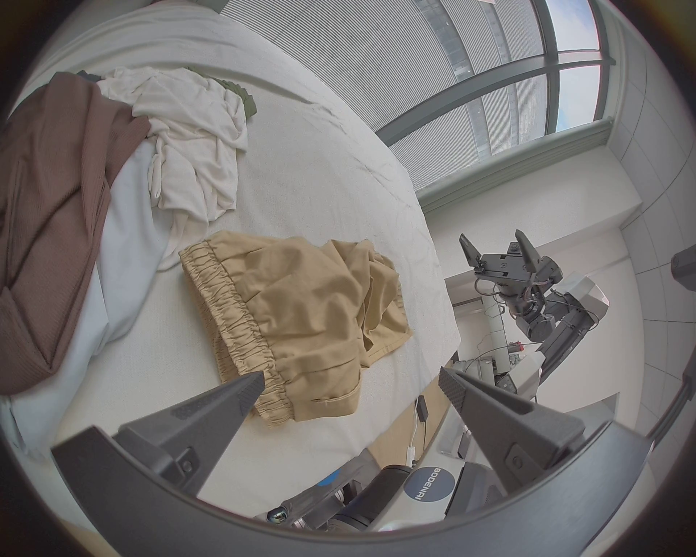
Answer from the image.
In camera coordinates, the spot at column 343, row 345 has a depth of fourteen centimetres.
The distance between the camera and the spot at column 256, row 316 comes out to fifteen centimetres.
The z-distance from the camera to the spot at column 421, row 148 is one hundred thirty centimetres.
